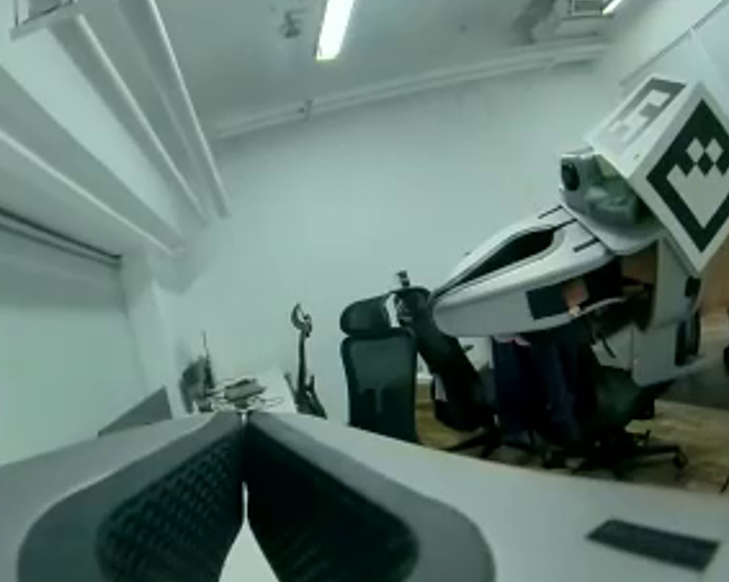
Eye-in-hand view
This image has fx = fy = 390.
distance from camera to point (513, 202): 384 cm
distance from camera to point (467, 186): 373 cm
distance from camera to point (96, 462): 7 cm
